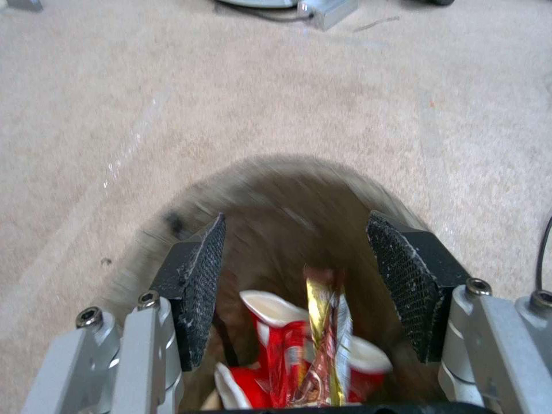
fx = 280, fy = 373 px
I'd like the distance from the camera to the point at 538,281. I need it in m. 0.464 metres
